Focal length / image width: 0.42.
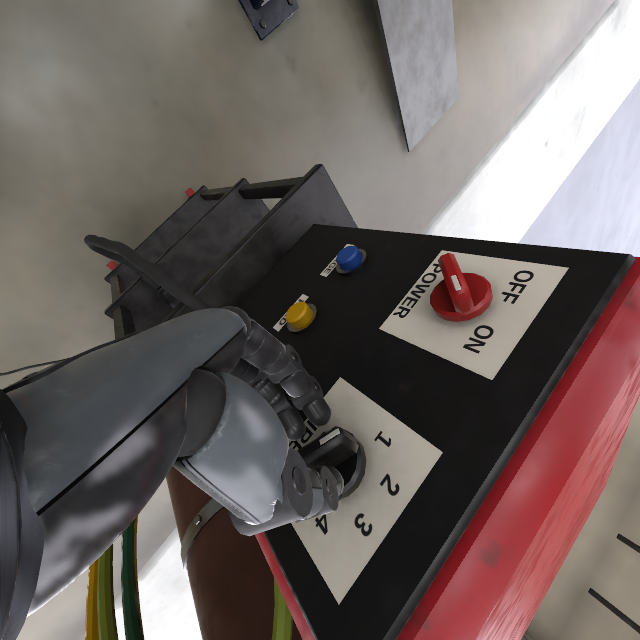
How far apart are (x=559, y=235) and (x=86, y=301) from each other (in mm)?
3964

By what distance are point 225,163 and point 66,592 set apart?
184.8 cm

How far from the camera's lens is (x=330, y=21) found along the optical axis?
1112mm

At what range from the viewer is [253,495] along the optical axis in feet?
0.288

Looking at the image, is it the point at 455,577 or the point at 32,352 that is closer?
the point at 455,577

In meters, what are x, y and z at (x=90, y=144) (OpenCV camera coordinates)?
(-0.664, -0.508, 0.842)

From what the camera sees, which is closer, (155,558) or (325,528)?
(325,528)

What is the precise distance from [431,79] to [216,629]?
6.570 feet

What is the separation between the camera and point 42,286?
877 mm

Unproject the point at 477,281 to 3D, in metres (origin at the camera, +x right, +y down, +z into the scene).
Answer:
(0.108, -0.026, 0.199)

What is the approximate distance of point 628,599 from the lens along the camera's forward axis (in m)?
0.629

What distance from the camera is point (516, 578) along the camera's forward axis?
146mm

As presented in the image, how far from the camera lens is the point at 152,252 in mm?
909

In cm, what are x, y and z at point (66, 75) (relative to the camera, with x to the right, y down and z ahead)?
(-67.6, -65.2, 77.6)

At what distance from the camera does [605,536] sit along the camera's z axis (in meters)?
0.696

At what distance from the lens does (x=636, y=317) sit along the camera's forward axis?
0.159m

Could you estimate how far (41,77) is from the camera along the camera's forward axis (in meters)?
0.753

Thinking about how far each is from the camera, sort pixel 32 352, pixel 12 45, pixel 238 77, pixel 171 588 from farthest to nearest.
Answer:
pixel 171 588
pixel 238 77
pixel 32 352
pixel 12 45

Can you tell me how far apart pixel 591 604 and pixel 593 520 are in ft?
0.562

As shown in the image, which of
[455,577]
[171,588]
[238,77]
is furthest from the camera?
[171,588]

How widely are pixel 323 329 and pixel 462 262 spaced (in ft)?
0.425

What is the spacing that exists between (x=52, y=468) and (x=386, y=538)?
0.155 metres

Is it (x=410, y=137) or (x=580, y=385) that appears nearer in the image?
(x=580, y=385)
